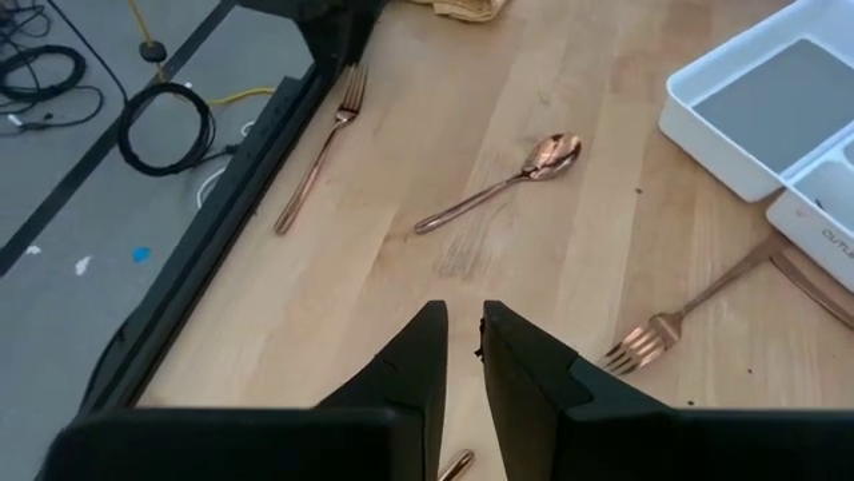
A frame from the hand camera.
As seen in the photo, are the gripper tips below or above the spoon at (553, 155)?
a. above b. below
b.
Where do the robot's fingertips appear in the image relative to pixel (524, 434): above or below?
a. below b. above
b.
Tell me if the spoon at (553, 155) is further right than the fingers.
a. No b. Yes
b.
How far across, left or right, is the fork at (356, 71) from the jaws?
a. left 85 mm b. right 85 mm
a.
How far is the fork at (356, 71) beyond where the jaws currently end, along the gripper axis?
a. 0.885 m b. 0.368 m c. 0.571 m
b.
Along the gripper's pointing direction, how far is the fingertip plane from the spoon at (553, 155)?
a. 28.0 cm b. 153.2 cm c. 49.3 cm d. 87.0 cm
a.
